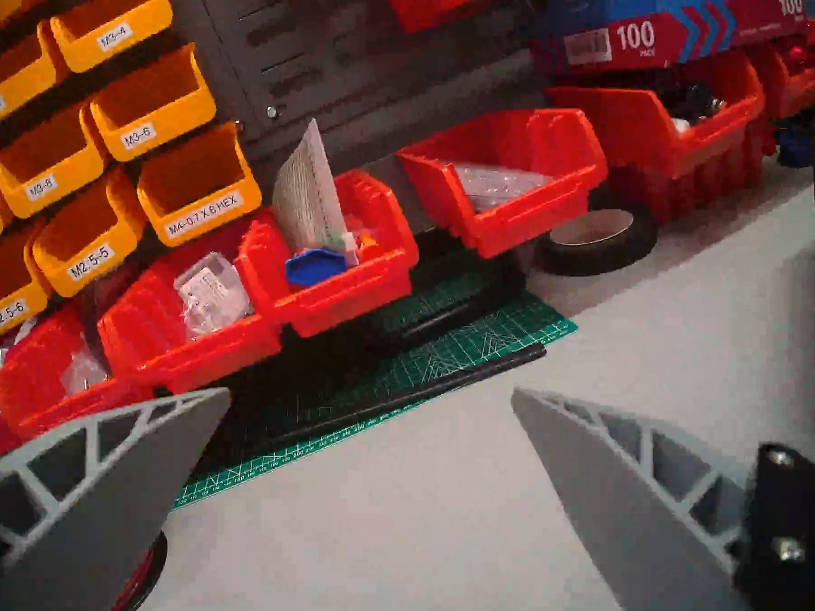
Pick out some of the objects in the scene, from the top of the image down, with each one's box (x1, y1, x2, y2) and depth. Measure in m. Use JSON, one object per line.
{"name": "yellow plastic bin", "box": [90, 44, 216, 162], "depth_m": 0.375}
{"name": "red plastic bin", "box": [547, 51, 774, 224], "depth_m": 0.307}
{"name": "red plastic bin", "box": [397, 109, 608, 258], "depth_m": 0.298}
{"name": "yellow plastic bin", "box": [137, 122, 261, 247], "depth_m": 0.408}
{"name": "yellow plastic bin", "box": [33, 169, 147, 297], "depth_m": 0.390}
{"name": "red plastic bin", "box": [236, 170, 418, 337], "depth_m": 0.276}
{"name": "red plastic bin", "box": [98, 218, 283, 394], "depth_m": 0.284}
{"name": "green cutting mat", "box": [173, 272, 577, 510], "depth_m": 0.363}

